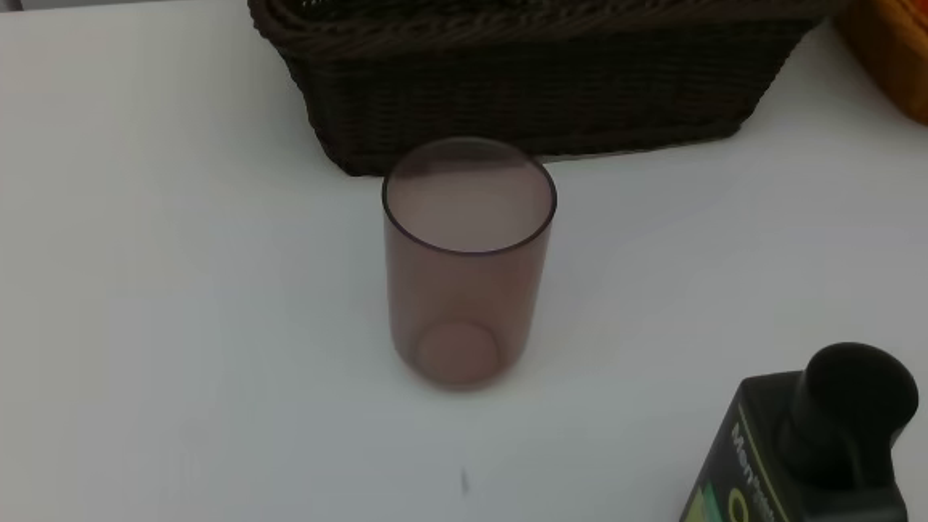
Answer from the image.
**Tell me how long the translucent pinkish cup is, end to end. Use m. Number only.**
0.106

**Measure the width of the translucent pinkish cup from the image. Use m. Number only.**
0.061

